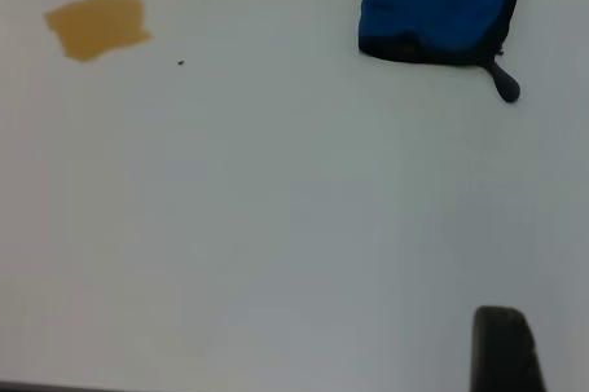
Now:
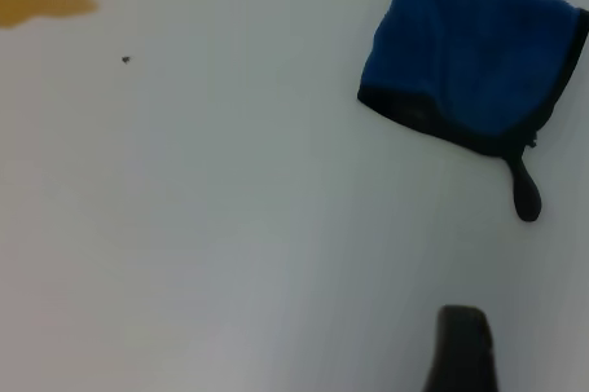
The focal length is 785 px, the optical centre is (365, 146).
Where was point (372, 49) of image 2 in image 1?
[360, 16]
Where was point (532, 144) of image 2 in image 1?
[500, 53]
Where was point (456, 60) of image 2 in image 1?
[425, 8]
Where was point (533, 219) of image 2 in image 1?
[516, 99]
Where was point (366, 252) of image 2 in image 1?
[393, 148]
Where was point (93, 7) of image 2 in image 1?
[149, 36]
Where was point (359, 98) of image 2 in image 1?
[360, 49]
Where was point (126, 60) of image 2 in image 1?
[180, 63]
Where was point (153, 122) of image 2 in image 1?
[208, 97]
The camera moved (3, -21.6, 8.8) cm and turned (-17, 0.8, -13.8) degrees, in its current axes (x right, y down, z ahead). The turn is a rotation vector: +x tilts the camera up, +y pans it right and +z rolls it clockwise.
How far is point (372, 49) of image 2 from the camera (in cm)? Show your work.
In image 1: (360, 16)
Lens distortion: small
Corrected for the turn = (360, 16) rotated by (17, -0.8, 13.8) degrees = (412, -240)
Parallax in y = -240 - 49 = -289 px
Pixels from centre = -240 - 146 = -386 px
Depth = (focal length · move down - pixels from centre · move ahead) / parallax = (785 · (-21.6) - (-386) · 8.8) / (-289) = (-16956 - (-3396.8)) / (-289) = -13559.2 / (-289) = 46.9 cm
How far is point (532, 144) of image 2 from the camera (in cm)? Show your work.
In image 1: (500, 53)
Lens distortion: small
Corrected for the turn = (500, 53) rotated by (17, -0.8, 13.8) degrees = (548, -159)
Parallax in y = -159 - 144 = -303 px
Pixels from centre = -159 - 146 = -305 px
Depth = (focal length · move down - pixels from centre · move ahead) / parallax = (785 · (-21.6) - (-305) · 8.8) / (-303) = (-16956 - (-2684)) / (-303) = -14272 / (-303) = 47.1 cm
